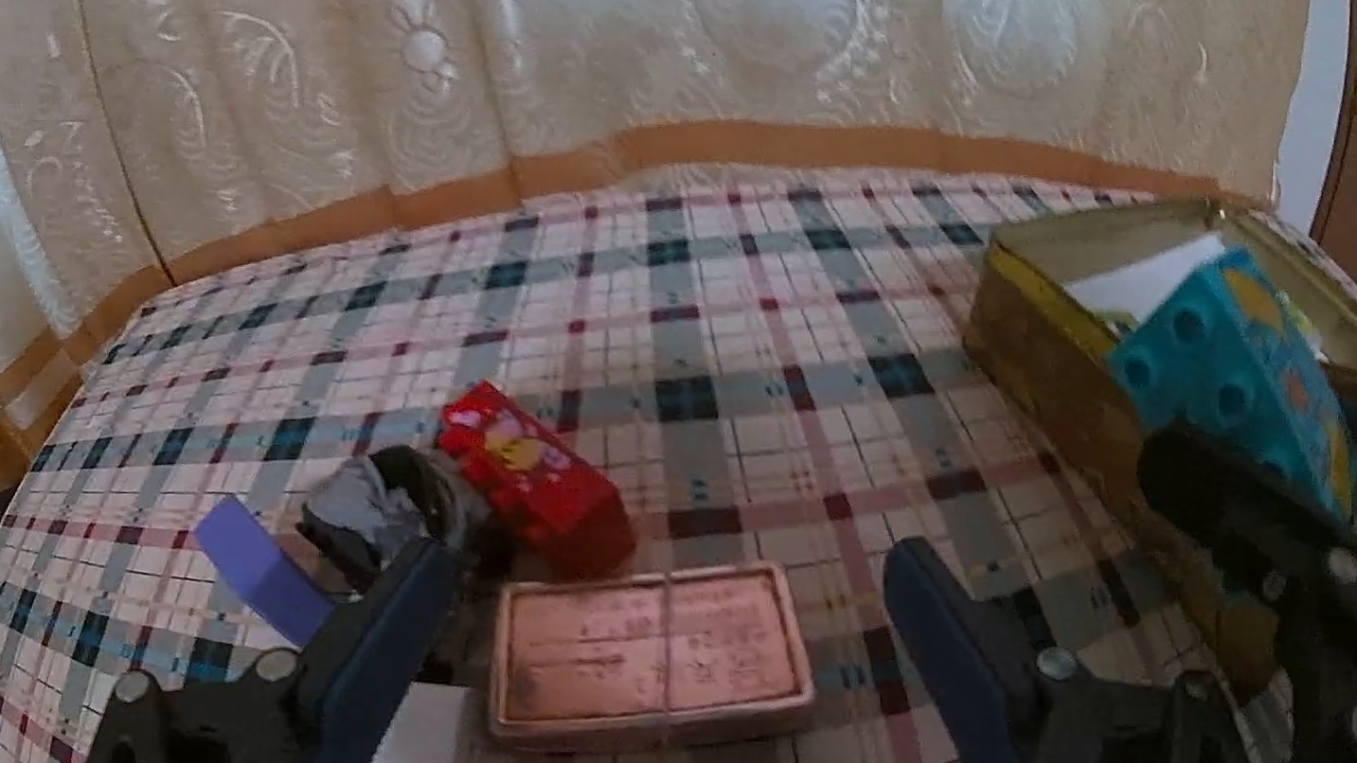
1. Quick check: is the red carton at (x=536, y=472) too wide for fingers that open to 1 cm?
Yes
2. Relative to the pink flat box at (x=650, y=652), tell me if the purple block at (x=261, y=572) is right or left in the image.
Left
3. The red carton at (x=536, y=472) is fixed in place; which horizontal direction should the purple block at (x=261, y=572) be shifted to reach it?
Right
